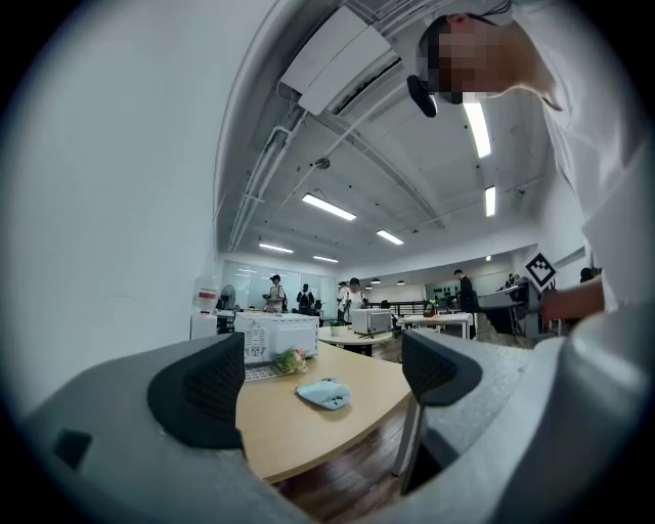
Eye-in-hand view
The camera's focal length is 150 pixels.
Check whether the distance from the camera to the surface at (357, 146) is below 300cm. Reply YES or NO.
YES.
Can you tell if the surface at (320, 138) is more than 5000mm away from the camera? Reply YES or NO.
NO.
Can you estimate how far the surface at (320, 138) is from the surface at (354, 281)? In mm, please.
Around 2606mm.
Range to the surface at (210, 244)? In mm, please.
Around 2299mm.
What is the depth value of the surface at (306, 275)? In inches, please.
Around 242.7in.
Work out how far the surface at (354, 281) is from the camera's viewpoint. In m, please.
Around 2.809m.
